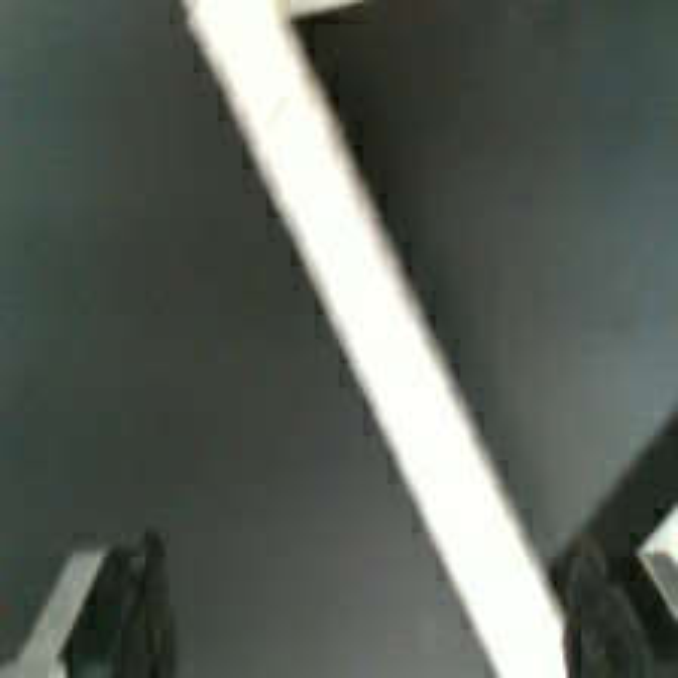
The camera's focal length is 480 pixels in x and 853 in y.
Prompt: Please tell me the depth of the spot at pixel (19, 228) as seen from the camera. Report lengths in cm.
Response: 22.2 centimeters

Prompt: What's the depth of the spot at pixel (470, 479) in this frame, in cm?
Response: 17.3 centimeters

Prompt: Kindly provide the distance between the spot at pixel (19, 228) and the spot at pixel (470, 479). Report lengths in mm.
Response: 210 millimeters

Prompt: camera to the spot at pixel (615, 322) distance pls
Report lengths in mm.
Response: 188 millimeters

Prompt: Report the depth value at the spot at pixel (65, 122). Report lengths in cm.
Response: 21.3 centimeters

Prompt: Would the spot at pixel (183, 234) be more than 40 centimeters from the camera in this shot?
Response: no

